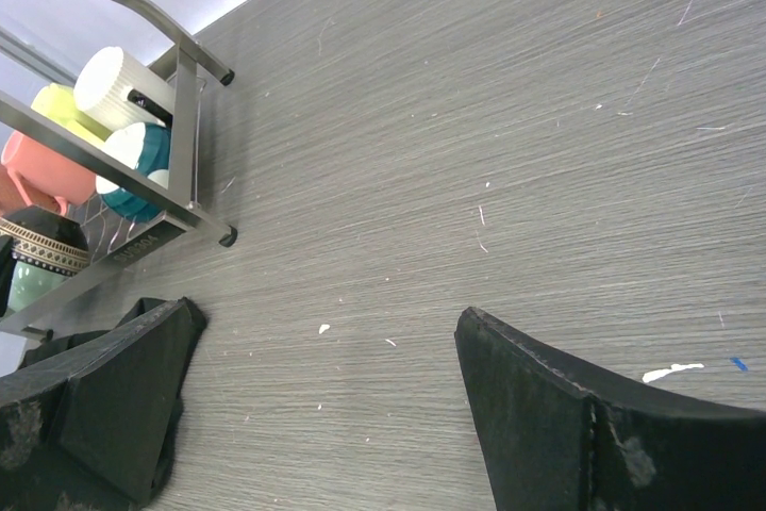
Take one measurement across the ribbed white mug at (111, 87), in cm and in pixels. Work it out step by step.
Physical size ≈ 10.8 cm
Opposite edges: (85, 67), (158, 122)
Size in the image = √((158 - 85)² + (122 - 67)²) = 91 px
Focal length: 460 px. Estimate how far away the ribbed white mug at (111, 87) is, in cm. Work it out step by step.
Depth = focal length × physical size / size in the image = 460 × 10.8 / 91 = 54.6 cm
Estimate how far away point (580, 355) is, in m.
0.265
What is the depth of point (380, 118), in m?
0.430
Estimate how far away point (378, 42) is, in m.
0.472
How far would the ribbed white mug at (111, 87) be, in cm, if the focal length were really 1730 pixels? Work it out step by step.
Depth = focal length × physical size / size in the image = 1730 × 10.8 / 91 = 205.3 cm
